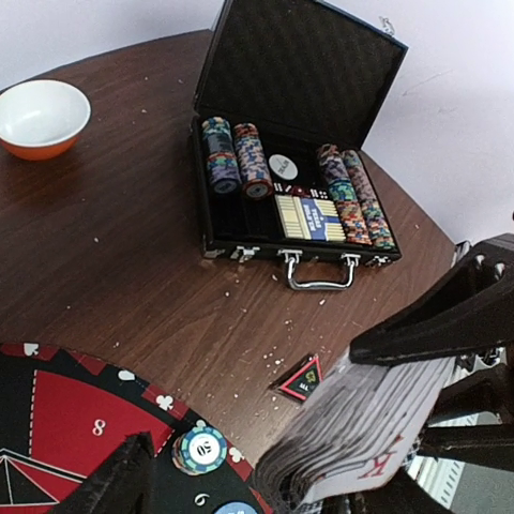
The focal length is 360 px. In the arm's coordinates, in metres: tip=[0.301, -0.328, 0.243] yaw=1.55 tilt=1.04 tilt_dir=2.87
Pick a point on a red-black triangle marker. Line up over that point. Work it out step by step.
Red-black triangle marker: at (303, 379)
Going straight down, the gripper lands at: (249, 451)
Gap right in the picture ≈ 0.156 m
Gap up in the picture ≈ 0.089 m
Picture right, in the arm's axes = (cos(yaw), sin(yaw)) = (cos(1.55), sin(1.55)) = (0.021, 1.000)
Picture up, in the arm's axes = (-sin(yaw), cos(yaw)) = (-1.000, 0.021)
Move = gap right × picture right + gap up × picture up = 0.156 × (0.021, 1.000) + 0.089 × (-1.000, 0.021) = (-0.086, 0.158) m
New position = tip + move = (0.301, -0.328) + (-0.086, 0.158) = (0.215, -0.170) m
Distance to move = √((-0.086)² + 0.158²) = 0.180 m
Lined up before the move (within 0.02 m)? 0.180 ≥ 0.02, so no
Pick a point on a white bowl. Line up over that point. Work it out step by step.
White bowl: at (39, 117)
Going straight down, the gripper lands at: (249, 451)
Gap right in the picture ≈ -0.197 m
Gap up in the picture ≈ 0.339 m
Picture right, in the arm's axes = (cos(yaw), sin(yaw)) = (cos(1.55), sin(1.55)) = (0.021, 1.000)
Picture up, in the arm's axes = (-sin(yaw), cos(yaw)) = (-1.000, 0.021)
Move = gap right × picture right + gap up × picture up = -0.197 × (0.021, 1.000) + 0.339 × (-1.000, 0.021) = (-0.343, -0.190) m
New position = tip + move = (0.301, -0.328) + (-0.343, -0.190) = (-0.042, -0.518) m
Distance to move = √((-0.343)² + (-0.190)²) = 0.392 m
Lined up before the move (within 0.02 m)? 0.392 ≥ 0.02, so no
